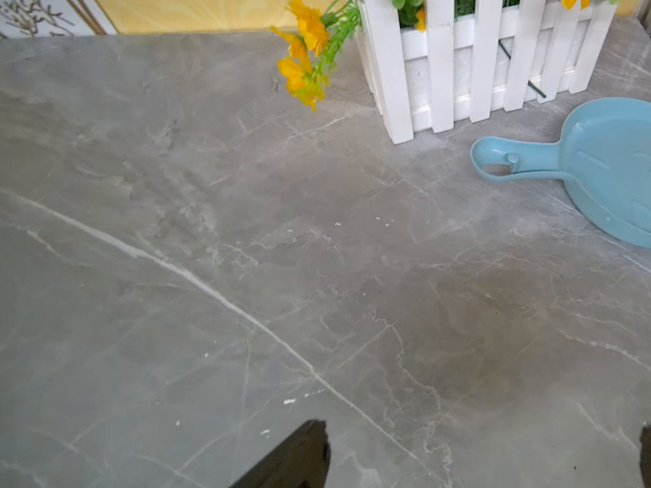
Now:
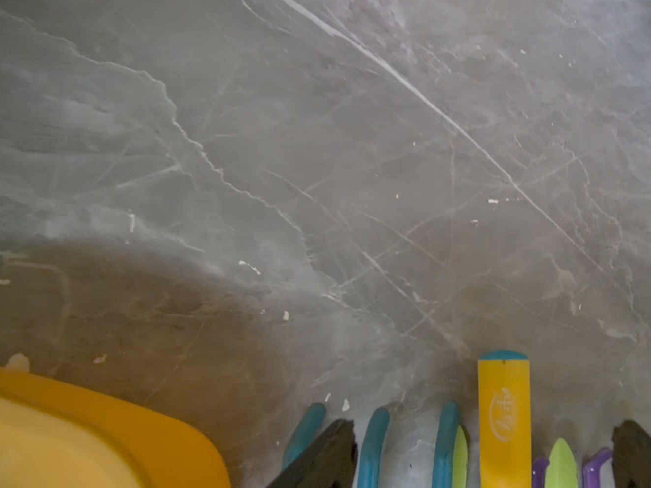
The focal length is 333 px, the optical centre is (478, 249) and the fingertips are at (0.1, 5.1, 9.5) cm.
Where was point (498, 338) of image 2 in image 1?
out of view
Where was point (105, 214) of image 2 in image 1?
out of view
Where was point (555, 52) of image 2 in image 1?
[372, 216]
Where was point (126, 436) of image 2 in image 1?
out of view
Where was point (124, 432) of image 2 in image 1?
out of view
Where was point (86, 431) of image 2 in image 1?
out of view
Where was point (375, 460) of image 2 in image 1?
out of view
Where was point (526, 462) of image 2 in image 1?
out of view
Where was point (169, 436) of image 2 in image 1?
out of view
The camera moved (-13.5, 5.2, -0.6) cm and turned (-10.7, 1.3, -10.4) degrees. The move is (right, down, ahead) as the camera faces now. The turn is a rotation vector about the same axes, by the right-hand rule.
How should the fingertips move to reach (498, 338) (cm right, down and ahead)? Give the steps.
Match in image 1: out of view, so can't triangulate
Depth: about 18.8 cm
Right of the camera: about 1.1 cm
Down from the camera: about 4.7 cm
Offset = (right, down, depth) - fingertips = (1.1, 4.7, 18.8) - (0.1, 5.1, 9.5) = (1.0, -0.4, 9.3) cm
Between the fingers? no
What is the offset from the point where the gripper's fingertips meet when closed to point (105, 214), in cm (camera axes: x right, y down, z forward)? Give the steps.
Match in image 1: out of view, so can't triangulate
Depth: about 16.8 cm
Right of the camera: about -18.9 cm
Down from the camera: about -1.6 cm
Offset = (right, down, depth) - fingertips = (-18.9, -1.6, 16.8) - (0.1, 5.1, 9.5) = (-19.0, -6.7, 7.3) cm
Between the fingers? no
